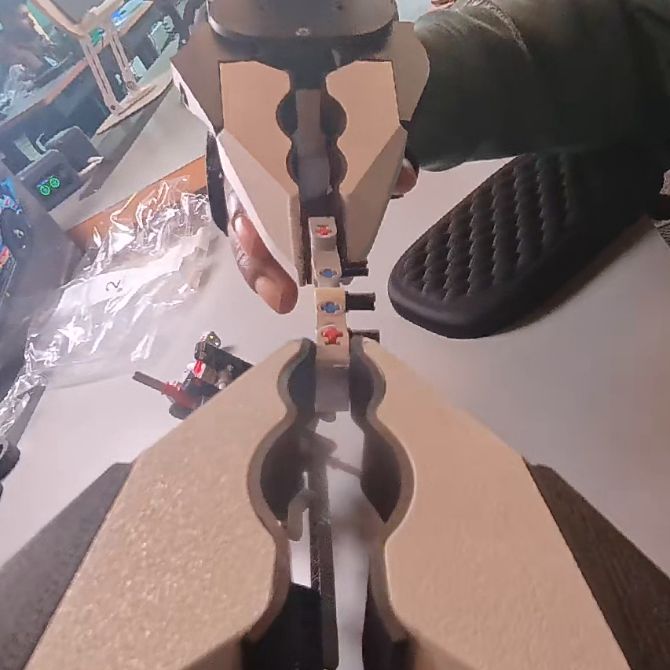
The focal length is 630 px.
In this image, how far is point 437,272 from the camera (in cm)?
43.2

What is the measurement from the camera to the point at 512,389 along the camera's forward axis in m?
0.35

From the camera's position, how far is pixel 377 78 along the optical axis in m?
0.24

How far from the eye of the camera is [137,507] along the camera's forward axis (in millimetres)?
85

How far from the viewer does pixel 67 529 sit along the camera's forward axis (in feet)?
0.27

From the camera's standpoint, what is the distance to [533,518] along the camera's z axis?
0.08 metres

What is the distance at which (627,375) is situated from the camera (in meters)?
0.32

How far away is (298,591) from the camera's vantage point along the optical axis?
24.8 cm
